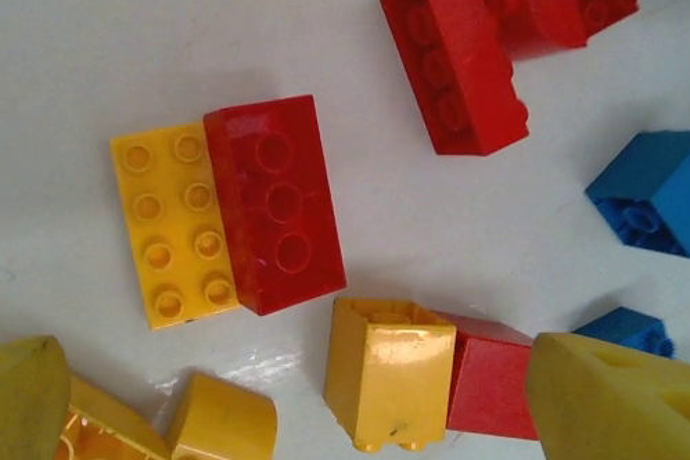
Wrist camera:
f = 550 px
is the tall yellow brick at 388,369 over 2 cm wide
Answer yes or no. Yes.
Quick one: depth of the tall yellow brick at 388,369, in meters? About 0.170 m.
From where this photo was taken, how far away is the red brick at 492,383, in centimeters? The camera is 18.0 cm from the red brick at 492,383.
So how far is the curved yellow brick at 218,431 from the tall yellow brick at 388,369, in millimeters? Just about 58 mm.
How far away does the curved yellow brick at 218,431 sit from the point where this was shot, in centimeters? Roughly 17.2 cm from the viewpoint.
